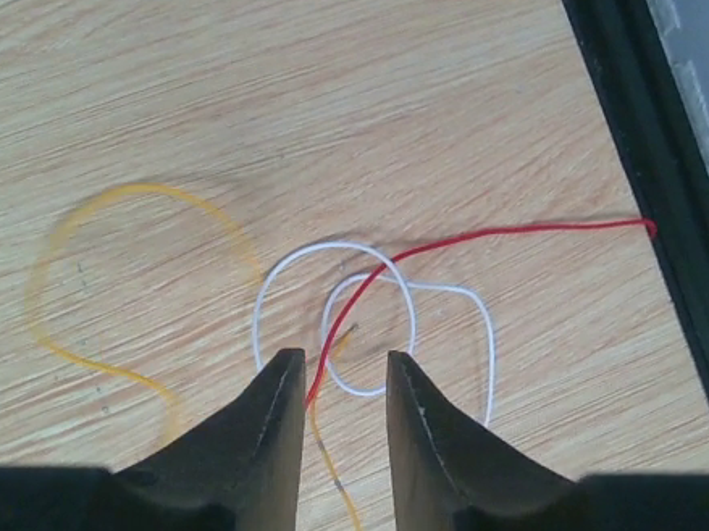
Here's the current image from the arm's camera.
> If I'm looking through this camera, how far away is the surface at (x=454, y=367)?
23.8 cm
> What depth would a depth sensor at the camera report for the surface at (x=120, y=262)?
21.6 cm
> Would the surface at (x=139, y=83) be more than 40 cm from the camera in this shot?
No
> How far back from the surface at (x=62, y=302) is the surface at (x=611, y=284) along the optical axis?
3.5 cm
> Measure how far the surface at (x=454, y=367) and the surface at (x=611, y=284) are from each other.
7.1 cm
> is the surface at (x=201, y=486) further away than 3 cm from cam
Yes
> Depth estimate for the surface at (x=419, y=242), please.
23.4 cm
